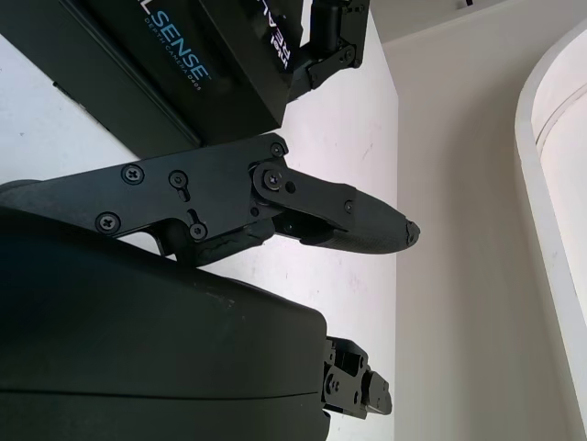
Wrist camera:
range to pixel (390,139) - 70.6 cm
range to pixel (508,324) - 52.6 cm
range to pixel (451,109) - 73.7 cm
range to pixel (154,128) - 17.2 cm
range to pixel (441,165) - 69.1 cm
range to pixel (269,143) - 8.7 cm
